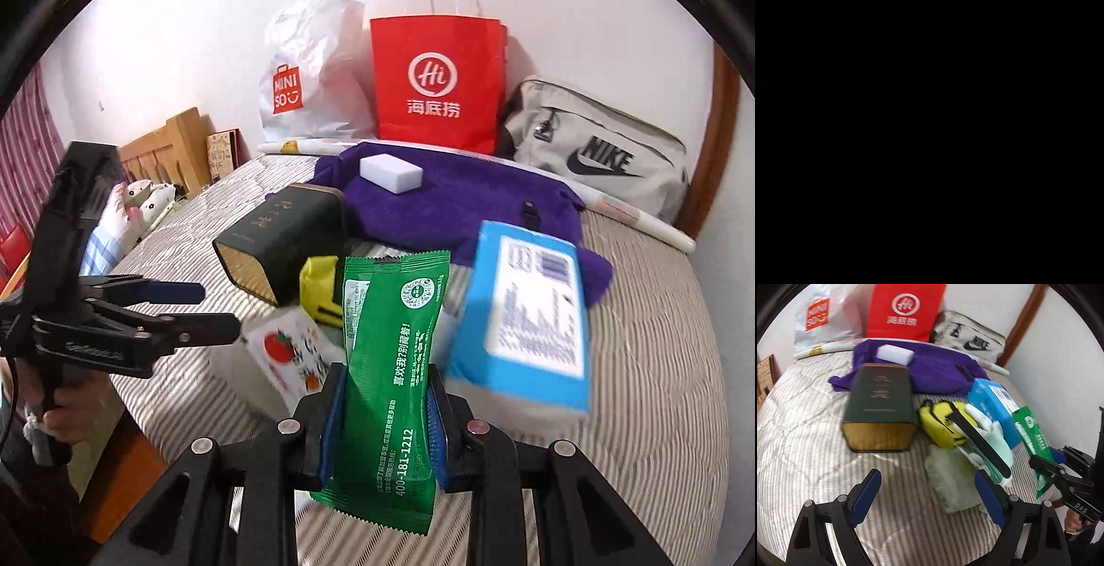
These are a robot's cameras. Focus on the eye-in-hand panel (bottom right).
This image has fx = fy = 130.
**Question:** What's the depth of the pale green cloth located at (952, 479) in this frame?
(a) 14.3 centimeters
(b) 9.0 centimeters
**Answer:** a

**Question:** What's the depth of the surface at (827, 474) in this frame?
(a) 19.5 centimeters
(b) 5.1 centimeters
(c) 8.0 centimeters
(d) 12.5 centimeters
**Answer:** d

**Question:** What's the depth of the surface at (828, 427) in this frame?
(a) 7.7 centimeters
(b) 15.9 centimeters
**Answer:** b

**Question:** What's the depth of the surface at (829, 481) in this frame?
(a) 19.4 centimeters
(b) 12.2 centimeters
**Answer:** b

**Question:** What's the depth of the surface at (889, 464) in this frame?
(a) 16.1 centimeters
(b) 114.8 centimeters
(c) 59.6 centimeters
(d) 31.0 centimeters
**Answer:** a

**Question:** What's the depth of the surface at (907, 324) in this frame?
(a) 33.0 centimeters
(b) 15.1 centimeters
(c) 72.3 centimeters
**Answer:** a

